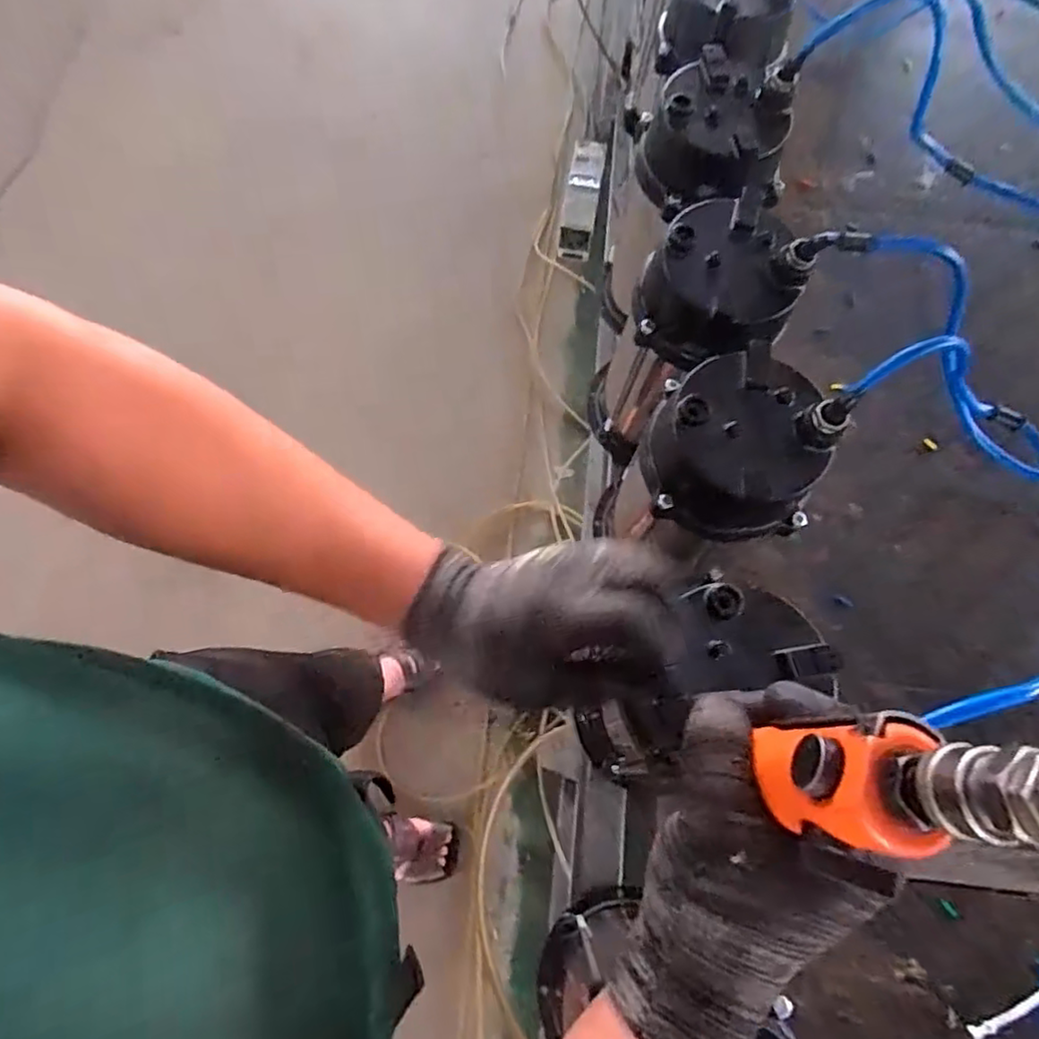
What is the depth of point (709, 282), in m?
0.46
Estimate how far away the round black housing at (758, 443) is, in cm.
44.5
